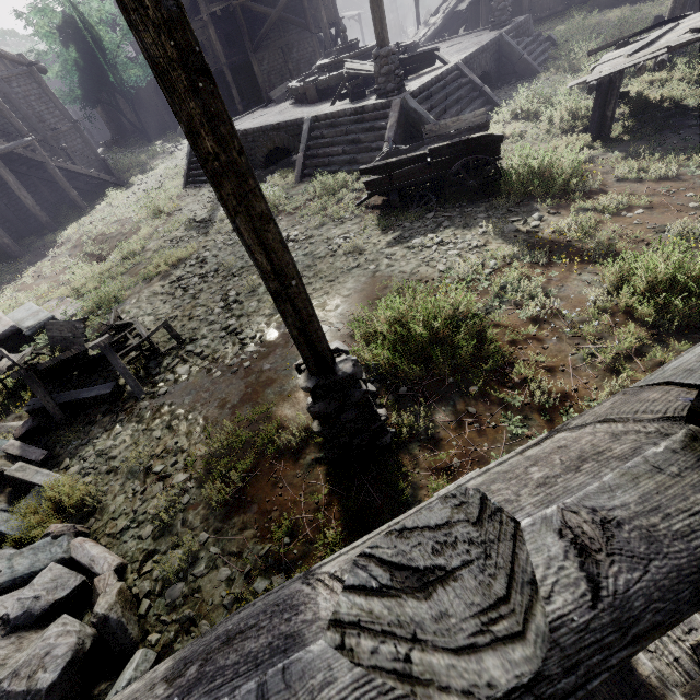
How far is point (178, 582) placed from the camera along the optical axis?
358 centimetres

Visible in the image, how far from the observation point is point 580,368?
13.4ft

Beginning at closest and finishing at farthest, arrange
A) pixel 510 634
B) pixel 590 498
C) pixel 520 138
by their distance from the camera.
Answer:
1. pixel 510 634
2. pixel 590 498
3. pixel 520 138

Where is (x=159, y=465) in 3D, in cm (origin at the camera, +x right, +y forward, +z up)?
(-259, 475, -157)

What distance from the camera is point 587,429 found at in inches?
41.0

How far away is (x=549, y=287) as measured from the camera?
5.21 metres

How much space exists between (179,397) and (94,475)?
1.51 m

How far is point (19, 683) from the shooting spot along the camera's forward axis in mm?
2662

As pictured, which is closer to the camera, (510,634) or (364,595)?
(510,634)

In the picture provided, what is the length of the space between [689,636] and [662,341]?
303cm

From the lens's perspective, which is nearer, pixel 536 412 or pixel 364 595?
pixel 364 595

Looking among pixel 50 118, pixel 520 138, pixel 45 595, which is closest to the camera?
pixel 45 595

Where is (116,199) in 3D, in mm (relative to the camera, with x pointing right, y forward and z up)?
(-13219, 19812, 8513)

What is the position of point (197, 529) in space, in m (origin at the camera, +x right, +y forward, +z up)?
(-1.72, 3.95, -2.03)

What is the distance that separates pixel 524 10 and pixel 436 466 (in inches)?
1267

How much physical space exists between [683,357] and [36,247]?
77.7 feet

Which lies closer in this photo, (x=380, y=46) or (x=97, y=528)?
(x=97, y=528)

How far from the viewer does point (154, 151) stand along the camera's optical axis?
84.7 feet

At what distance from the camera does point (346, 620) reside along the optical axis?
0.80m

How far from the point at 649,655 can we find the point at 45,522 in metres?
6.27

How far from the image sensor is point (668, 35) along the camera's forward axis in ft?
24.8

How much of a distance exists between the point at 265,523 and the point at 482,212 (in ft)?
23.0

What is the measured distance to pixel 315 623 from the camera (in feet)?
2.63
